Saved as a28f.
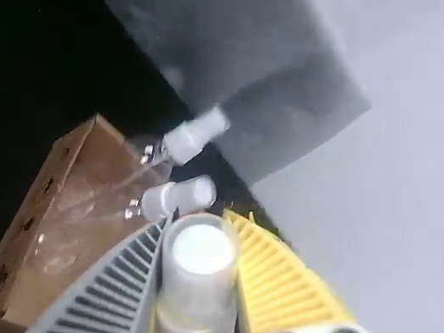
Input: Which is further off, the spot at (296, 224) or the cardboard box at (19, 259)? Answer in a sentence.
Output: The spot at (296, 224) is more distant.
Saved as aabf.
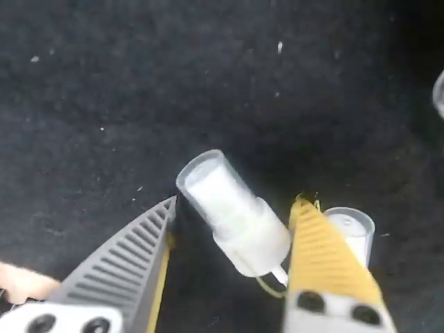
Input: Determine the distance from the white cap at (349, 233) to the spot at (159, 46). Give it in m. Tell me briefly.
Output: Somewhere around 0.098 meters.
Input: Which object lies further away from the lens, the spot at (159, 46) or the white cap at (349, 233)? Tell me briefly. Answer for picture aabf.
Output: the white cap at (349, 233)
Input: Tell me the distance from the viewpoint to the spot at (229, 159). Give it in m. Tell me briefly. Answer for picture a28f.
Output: Estimated at 0.572 meters.
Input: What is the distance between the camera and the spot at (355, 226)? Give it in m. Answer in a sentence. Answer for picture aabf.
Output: It's roughly 0.124 meters from the lens.
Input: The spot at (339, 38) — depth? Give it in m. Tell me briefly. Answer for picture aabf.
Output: Looks like 0.093 meters.
